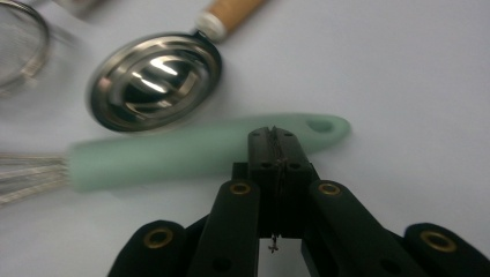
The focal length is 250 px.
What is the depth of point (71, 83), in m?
0.15
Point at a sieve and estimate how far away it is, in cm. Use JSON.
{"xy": [21, 59], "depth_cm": 15.5}
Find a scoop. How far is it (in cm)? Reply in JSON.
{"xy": [157, 77], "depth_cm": 13.9}
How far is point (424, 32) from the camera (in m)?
0.17
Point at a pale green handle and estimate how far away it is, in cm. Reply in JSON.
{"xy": [197, 151], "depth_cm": 12.3}
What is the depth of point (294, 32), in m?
0.17
